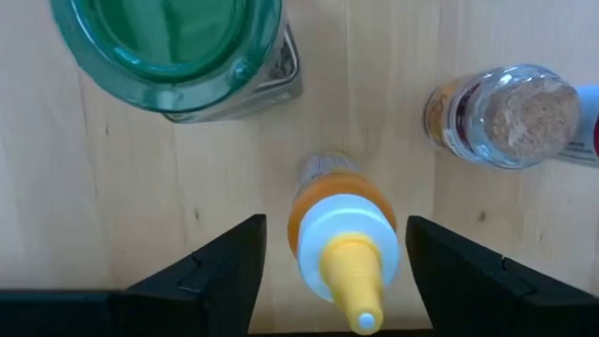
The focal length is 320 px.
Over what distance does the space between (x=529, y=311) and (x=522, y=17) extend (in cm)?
16.5

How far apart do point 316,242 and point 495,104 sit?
0.276ft

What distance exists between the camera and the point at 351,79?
0.546 feet

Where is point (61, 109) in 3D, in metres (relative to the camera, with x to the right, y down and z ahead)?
(-0.127, -0.032, 0.172)

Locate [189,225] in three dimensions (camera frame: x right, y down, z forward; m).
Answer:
(-0.062, 0.032, 0.181)

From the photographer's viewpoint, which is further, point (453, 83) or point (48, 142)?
point (48, 142)

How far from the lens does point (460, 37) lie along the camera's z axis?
0.531ft

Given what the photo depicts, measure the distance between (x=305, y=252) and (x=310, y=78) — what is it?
0.361 feet

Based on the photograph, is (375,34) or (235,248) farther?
(375,34)

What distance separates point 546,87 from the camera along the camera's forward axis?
10.8 cm

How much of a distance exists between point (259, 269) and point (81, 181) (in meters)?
0.139

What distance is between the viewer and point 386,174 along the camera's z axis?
6.87 inches

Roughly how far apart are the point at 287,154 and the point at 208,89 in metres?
0.110

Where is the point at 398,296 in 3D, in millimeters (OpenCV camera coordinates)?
(58, 76, 186)

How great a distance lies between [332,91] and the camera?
6.60 inches

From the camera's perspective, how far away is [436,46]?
6.42 inches

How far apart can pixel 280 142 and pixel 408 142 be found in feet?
0.225

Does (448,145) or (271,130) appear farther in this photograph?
(271,130)

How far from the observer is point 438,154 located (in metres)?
0.172

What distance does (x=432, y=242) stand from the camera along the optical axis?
8.6 cm

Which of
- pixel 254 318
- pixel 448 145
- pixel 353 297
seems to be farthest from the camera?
pixel 254 318

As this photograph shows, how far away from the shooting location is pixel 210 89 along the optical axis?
6.4 centimetres

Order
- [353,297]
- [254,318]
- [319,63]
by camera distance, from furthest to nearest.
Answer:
[254,318]
[319,63]
[353,297]
